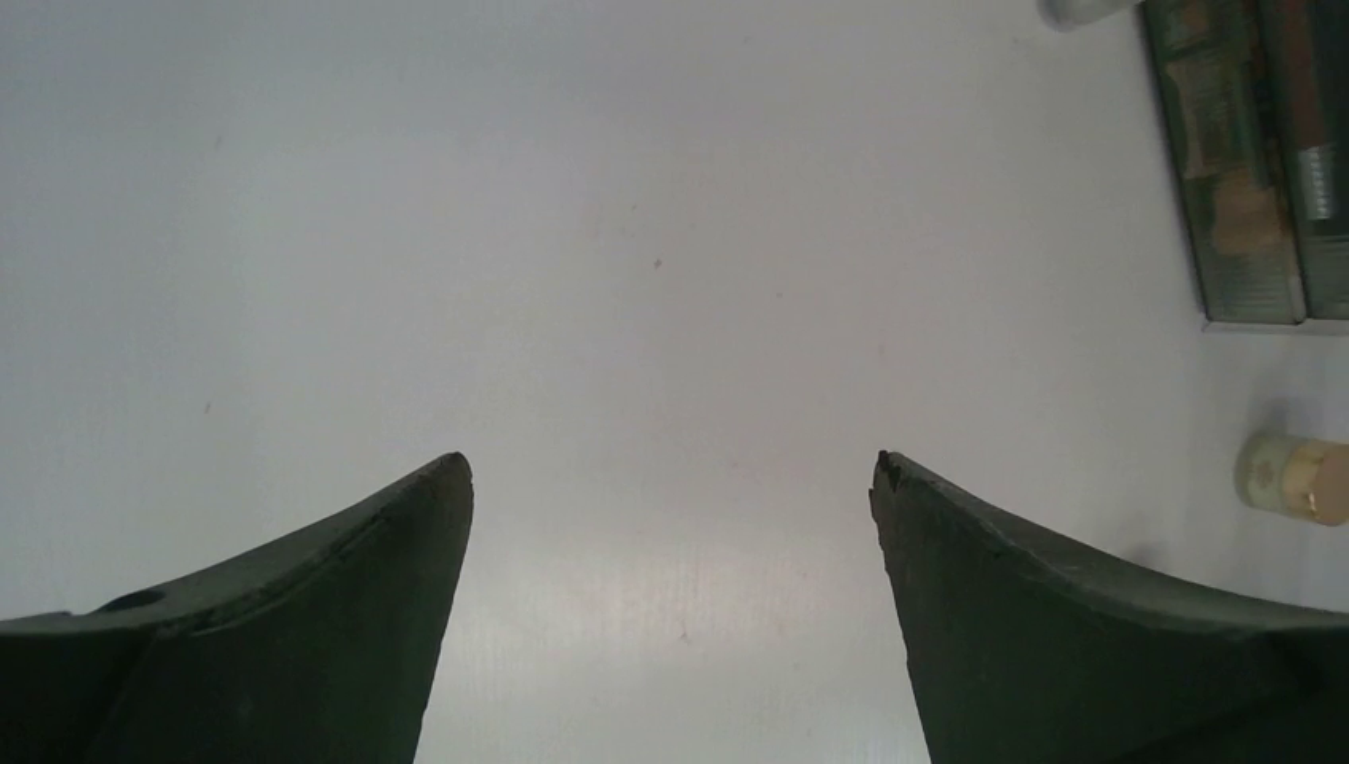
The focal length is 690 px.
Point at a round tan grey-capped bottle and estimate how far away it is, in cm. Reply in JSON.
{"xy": [1290, 468], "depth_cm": 45.0}
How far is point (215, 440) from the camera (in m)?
0.276
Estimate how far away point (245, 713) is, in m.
0.071
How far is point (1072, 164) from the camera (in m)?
0.402
